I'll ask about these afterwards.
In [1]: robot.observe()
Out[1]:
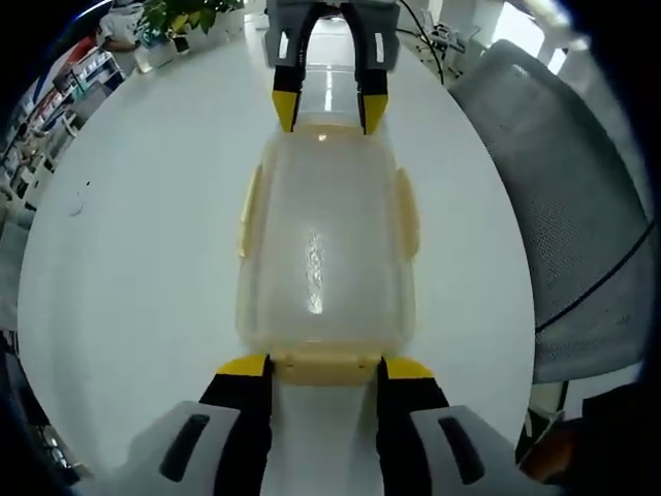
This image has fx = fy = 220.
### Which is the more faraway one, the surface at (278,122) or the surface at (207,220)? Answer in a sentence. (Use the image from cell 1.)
I think the surface at (278,122).

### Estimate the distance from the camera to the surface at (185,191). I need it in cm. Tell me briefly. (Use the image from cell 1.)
Around 16.5cm.

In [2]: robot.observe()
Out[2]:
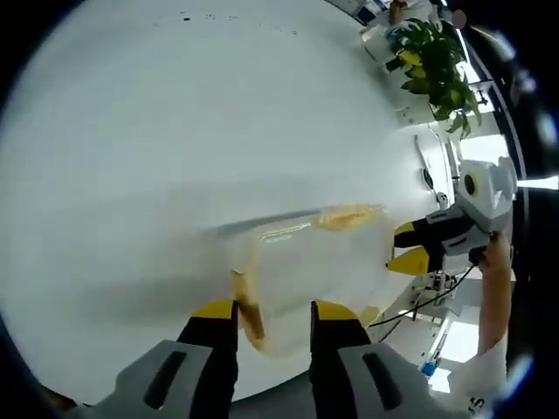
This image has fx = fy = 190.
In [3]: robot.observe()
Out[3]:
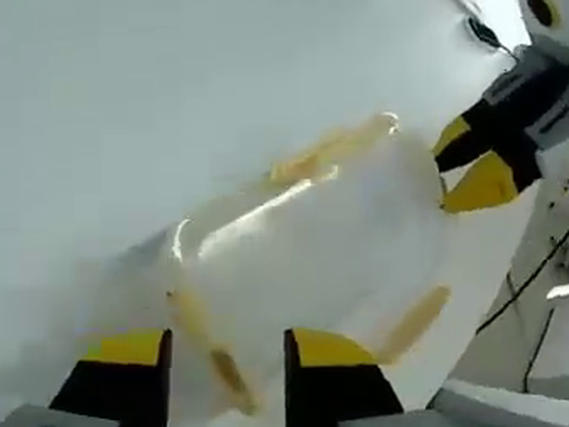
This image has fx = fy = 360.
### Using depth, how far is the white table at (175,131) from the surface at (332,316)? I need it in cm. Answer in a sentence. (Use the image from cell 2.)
The distance is about 19.9cm.

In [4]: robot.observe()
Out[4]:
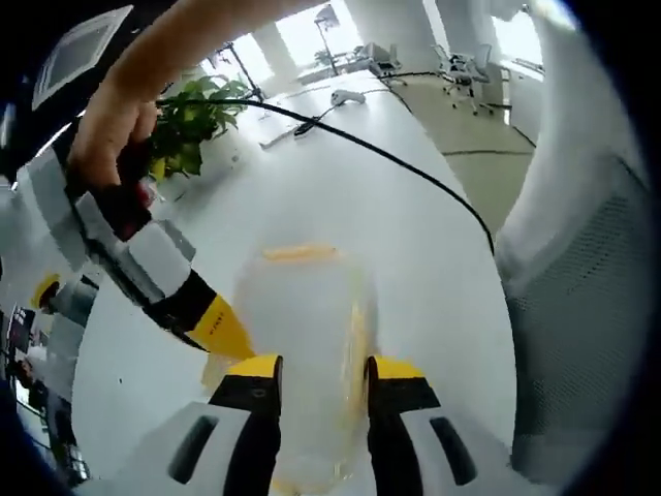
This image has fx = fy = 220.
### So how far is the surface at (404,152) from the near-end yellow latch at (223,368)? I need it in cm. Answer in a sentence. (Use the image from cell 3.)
They're about 23.8cm apart.

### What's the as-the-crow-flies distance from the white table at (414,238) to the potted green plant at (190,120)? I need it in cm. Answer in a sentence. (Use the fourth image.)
It's about 55.6cm.

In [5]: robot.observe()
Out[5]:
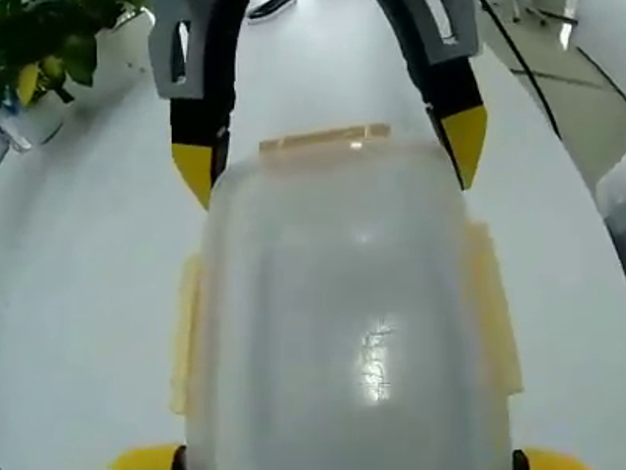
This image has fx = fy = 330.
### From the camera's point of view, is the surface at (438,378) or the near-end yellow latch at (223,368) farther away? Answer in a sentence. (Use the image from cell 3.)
That's the surface at (438,378).

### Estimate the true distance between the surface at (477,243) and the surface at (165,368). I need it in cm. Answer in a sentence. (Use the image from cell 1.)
I get 27.0cm.

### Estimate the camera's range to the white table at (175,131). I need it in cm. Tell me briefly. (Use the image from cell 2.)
Somewhere near 14.7cm.

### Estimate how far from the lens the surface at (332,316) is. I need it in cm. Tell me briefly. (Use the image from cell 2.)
Maybe 8.7cm.

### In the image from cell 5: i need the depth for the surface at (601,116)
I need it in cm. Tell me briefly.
Looks like 123.5cm.

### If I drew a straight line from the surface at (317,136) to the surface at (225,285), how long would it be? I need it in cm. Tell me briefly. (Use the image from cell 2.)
Estimated: 21.0cm.

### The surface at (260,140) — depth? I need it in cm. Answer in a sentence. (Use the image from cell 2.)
The depth is 18.9cm.

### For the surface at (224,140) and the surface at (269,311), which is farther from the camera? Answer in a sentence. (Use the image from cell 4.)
The surface at (224,140) lies farther out.

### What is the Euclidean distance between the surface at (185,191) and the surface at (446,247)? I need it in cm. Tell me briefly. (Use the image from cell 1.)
approx 23.0cm

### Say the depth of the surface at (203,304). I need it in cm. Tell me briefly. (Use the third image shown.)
20.4cm.

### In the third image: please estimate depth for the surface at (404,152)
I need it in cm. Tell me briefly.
Roughly 31.6cm from the viewpoint.

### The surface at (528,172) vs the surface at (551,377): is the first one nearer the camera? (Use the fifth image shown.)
No.

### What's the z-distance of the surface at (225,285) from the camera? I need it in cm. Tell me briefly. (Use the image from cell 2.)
Looks like 16.8cm.

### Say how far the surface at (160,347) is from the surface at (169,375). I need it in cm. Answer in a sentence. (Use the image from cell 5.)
It comes to 2.2cm.

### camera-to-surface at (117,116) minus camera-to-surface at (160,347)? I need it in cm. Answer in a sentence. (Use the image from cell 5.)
The surface at (117,116) is farther by 23.2cm.

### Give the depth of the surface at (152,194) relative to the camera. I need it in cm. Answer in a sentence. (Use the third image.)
I'd estimate 20.6cm.

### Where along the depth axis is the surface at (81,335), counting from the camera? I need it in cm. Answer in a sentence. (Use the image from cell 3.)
That's 16.9cm.

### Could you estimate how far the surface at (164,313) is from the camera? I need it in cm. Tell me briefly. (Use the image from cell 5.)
21.0cm.

